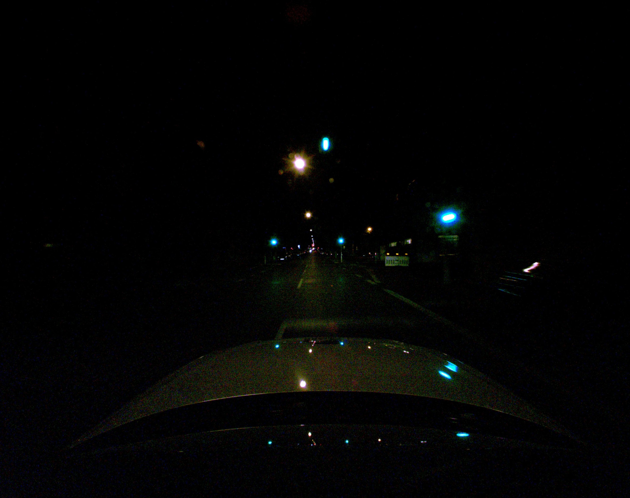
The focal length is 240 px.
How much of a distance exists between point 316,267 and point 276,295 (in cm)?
1353

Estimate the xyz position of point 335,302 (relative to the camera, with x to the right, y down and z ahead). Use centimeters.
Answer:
(48, 161, 694)

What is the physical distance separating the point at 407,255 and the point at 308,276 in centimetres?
1498

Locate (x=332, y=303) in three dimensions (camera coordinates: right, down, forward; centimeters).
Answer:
(37, 160, 678)

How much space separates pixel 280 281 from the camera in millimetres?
12185

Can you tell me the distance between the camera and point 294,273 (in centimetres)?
1654

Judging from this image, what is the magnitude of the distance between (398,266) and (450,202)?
12.3 m

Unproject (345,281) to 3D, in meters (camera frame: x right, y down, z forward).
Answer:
(1.28, 1.67, 11.68)

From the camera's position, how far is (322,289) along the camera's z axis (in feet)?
30.9

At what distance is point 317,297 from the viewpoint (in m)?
7.80

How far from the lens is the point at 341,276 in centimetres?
1432

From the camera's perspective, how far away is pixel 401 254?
2717 centimetres

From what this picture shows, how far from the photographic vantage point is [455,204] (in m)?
9.38

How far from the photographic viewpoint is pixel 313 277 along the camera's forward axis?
44.7 ft

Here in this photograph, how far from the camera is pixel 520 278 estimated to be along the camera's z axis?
3.13m
